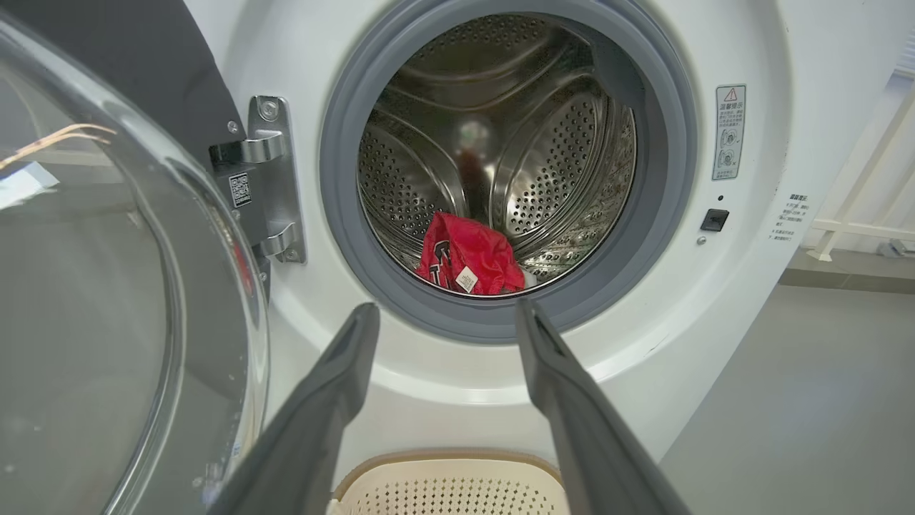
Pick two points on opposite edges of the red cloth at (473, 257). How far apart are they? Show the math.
True size ≈ 14.0 cm
Edge pixels: (424, 245), (521, 270)
Size in the image = sqrt((521 - 424)^2 + (270 - 245)^2) = 100 px
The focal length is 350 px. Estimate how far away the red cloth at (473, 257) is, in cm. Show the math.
Depth = focal length * true size / size in the image = 350 * 14.0 / 100 = 49.0 cm
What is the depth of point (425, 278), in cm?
46.2
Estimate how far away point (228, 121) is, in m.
0.208
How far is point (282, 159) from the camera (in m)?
0.267
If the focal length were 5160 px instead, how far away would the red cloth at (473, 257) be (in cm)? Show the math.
Depth = focal length * true size / size in the image = 5160 * 14.0 / 100 = 722.4 cm
